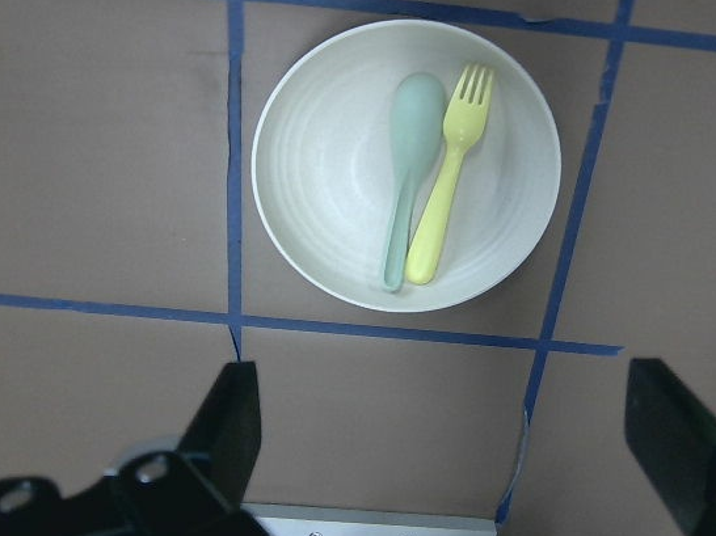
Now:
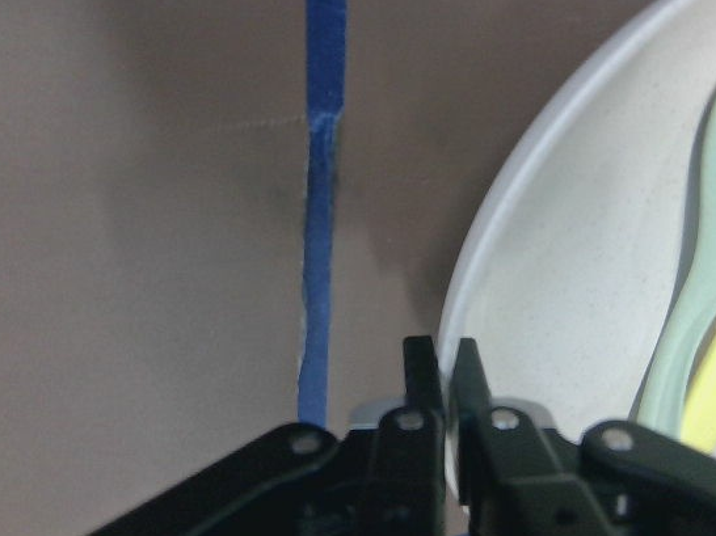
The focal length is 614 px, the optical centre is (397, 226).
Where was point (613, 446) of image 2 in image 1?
on the gripper
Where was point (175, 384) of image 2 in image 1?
[173, 171]
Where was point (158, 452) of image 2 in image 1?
[163, 206]
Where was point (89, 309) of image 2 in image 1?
[141, 124]
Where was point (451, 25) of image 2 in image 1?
[295, 19]
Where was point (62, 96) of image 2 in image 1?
[139, 32]
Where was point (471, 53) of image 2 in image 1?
[305, 33]
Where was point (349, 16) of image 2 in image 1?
[248, 11]
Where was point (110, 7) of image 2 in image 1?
[158, 1]
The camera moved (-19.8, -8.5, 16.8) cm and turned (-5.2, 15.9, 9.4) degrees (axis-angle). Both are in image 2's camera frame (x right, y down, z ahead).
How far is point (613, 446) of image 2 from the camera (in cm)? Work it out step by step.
Match in image 1: it moves with the camera, so can't triangulate
Depth by eye ≈ 10.4 cm
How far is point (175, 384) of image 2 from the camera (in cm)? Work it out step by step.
Match in image 1: (173, 171)
Lens distortion: small
With the camera's turn undone = (173, 171) rotated by (5.2, -15.9, -9.4) degrees = (-64, 160)
Shift in x = -64 - 175 = -239 px
Pixels from centre = -64 - 397 = -461 px
Depth = (focal length × move right - pixels from centre × move ahead) / shift = (614 × (-19.8) - (-461) × 16.8) / (-239) = (-12157.2 - (-7744.8)) / (-239) = -4412.4 / (-239) = 18.5 cm
